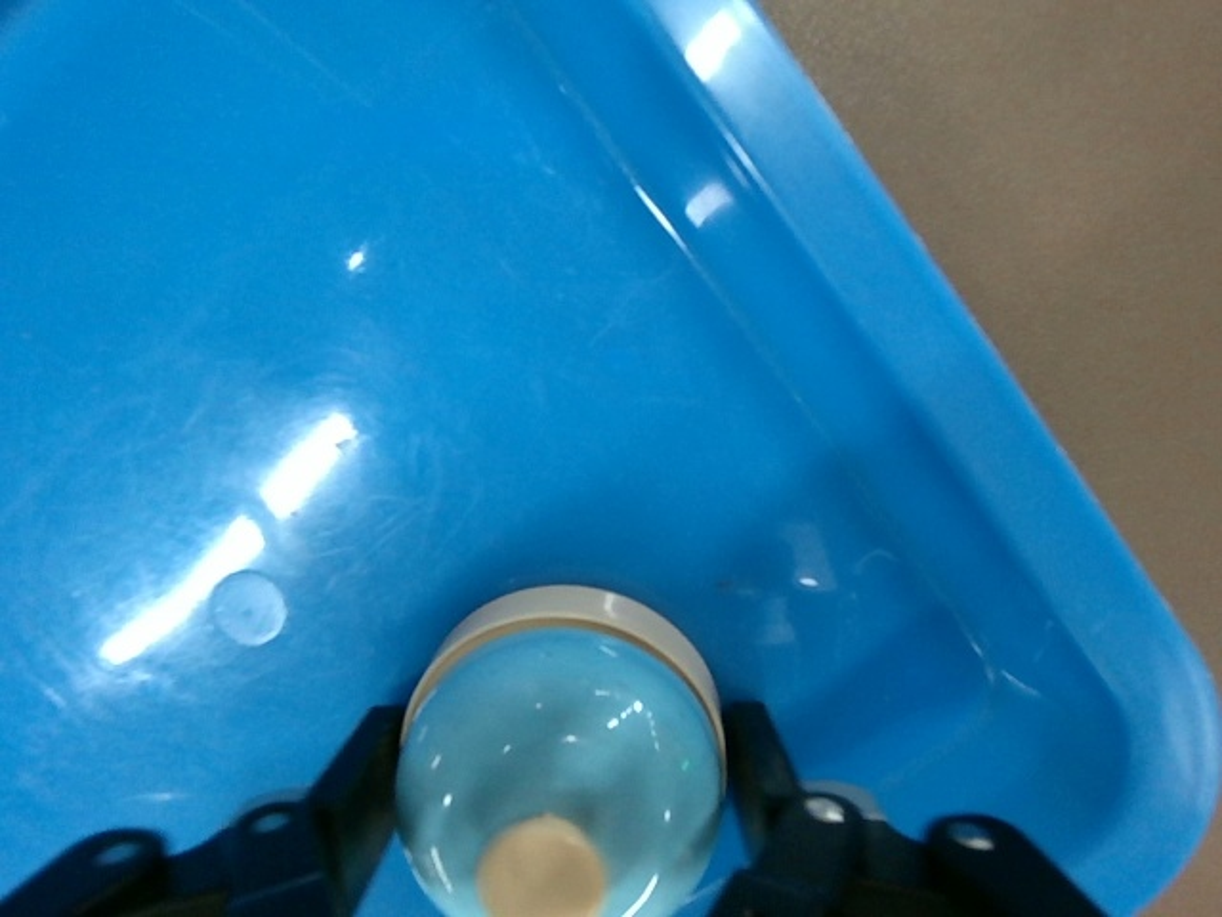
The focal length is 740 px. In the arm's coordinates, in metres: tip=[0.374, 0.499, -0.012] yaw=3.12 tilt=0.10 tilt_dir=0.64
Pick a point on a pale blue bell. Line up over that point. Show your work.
Pale blue bell: at (562, 746)
Going straight down, the gripper lands at: (566, 730)
Error right in the picture ≈ 0.006 m
Error up in the picture ≈ 0.027 m (measured in the arm's xy plane; from this camera angle, the point appears below the landing spot)
Picture right, in the arm's axes = (cos(yaw), sin(yaw)) = (cos(3.12), sin(3.12)) = (-1.000, 0.022)
Picture up, in the arm's axes = (-sin(yaw), cos(yaw)) = (-0.022, -1.000)
Move = error right × picture right + error up × picture up = 0.006 × (-1.000, 0.022) + 0.027 × (-0.022, -1.000) = (-0.007, -0.027) m
Goal = tip + move = (0.374, 0.499) + (-0.007, -0.027) = (0.367, 0.472) m
Length of the move = √((-0.007)² + (-0.027)²) = 0.028 m
Already lined up (within 0.02 m)? 0.028 ≥ 0.02, so no
